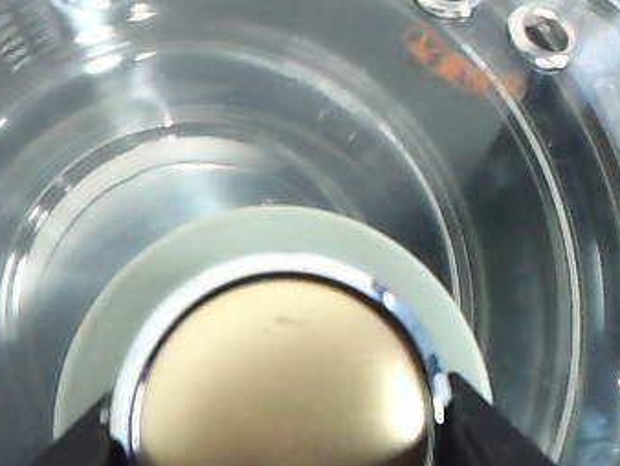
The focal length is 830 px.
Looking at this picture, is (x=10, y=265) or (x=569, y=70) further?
(x=10, y=265)

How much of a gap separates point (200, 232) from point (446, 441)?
4.8 centimetres

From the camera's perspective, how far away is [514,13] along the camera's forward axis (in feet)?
0.598

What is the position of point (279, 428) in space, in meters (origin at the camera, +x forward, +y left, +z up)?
(0.108, 0.004, -0.025)

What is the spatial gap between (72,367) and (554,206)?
0.440 ft

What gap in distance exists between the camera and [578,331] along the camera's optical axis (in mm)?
215

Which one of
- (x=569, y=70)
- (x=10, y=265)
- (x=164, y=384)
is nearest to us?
(x=164, y=384)

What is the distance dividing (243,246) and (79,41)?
0.095m

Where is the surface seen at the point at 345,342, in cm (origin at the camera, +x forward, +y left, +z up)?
(11.0, -0.5, -1.4)

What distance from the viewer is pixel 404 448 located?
0.355ft

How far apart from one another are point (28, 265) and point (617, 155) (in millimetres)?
182

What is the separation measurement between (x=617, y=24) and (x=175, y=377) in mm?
126

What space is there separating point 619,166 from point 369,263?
95mm

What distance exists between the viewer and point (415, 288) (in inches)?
5.31

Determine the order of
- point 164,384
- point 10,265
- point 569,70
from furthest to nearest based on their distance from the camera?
point 10,265, point 569,70, point 164,384

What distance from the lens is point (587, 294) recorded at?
215 mm

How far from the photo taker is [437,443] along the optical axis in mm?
114

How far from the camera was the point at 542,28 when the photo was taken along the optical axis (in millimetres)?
183

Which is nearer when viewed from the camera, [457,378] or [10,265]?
[457,378]

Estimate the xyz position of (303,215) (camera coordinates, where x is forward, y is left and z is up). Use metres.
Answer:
(0.133, 0.001, 0.003)

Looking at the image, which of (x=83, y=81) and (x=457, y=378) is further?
(x=83, y=81)

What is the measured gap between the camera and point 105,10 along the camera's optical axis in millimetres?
190

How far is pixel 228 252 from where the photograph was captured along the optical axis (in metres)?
0.125
